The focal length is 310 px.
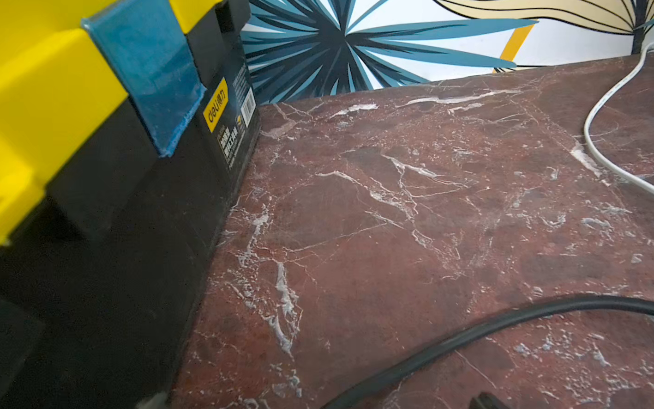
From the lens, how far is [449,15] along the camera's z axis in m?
0.392

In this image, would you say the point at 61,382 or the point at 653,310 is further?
the point at 653,310

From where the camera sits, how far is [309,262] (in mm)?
225

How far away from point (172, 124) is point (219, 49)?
94mm

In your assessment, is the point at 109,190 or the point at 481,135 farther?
the point at 481,135

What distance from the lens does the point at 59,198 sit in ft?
0.329

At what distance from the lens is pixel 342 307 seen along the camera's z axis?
198mm

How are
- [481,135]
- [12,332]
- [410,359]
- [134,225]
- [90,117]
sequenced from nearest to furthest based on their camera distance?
1. [12,332]
2. [90,117]
3. [134,225]
4. [410,359]
5. [481,135]

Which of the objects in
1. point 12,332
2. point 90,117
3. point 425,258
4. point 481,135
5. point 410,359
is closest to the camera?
point 12,332

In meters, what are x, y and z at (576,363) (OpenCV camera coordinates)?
(0.131, 0.079, 0.161)

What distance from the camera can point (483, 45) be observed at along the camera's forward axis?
411 mm

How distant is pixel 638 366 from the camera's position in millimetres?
157

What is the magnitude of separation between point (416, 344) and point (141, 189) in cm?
16.7

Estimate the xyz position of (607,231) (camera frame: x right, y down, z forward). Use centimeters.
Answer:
(19.1, 1.8, 21.7)

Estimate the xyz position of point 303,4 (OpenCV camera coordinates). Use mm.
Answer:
(-30, -220, 387)

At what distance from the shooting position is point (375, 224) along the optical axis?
9.60 inches

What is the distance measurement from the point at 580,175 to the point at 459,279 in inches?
5.64

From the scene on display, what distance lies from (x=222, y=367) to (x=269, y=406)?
0.123 ft

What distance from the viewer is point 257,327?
0.193 m

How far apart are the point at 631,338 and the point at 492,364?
0.076m

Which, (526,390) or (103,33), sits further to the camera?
(526,390)

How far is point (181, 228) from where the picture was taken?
0.188m

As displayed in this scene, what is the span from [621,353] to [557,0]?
1.253 ft
